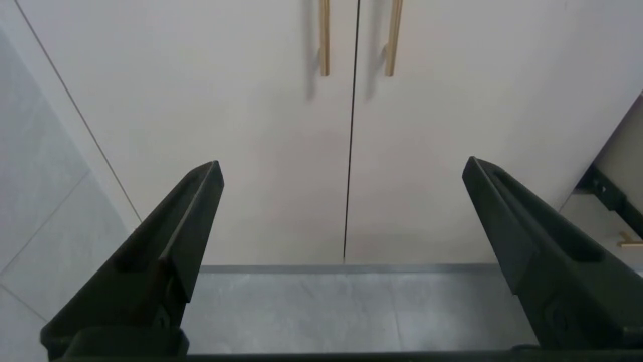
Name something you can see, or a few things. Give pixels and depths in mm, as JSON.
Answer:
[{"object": "cabinet doors", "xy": [351, 151], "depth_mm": 517}]

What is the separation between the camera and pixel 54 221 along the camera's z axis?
46.4cm

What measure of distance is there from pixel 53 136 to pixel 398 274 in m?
0.76

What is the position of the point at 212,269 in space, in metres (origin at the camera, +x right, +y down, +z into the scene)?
(-0.278, 0.221, 0.842)

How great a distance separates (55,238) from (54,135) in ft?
0.49

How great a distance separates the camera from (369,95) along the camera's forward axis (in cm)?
45.1

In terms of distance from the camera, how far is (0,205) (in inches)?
15.21

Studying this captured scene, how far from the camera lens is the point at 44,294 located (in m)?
0.45

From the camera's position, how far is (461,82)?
43.9cm

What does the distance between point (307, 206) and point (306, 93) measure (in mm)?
229

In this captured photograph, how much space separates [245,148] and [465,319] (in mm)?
646

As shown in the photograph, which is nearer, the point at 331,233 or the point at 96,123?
the point at 96,123

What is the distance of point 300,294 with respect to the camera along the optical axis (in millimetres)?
820

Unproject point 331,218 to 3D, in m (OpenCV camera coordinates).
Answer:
(0.020, 0.066, 0.630)

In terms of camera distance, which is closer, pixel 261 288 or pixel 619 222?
pixel 619 222

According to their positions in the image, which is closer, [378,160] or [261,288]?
[378,160]

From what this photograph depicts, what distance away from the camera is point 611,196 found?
0.52m

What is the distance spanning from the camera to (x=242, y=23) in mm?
383
